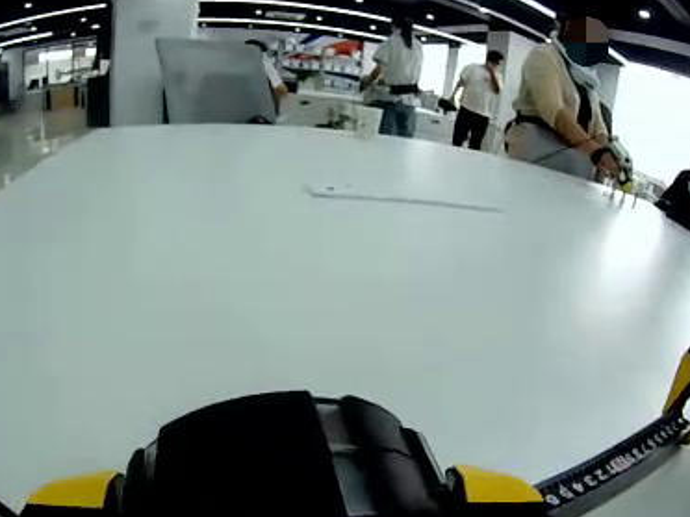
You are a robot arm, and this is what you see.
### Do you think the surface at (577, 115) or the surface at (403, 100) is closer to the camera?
the surface at (577, 115)

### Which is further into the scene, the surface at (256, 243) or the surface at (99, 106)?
The surface at (99, 106) is deeper.

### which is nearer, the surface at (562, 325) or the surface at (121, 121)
The surface at (562, 325), I think.

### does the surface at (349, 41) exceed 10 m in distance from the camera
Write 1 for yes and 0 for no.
0

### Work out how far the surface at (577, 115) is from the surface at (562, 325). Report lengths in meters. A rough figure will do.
Close to 1.5 m.

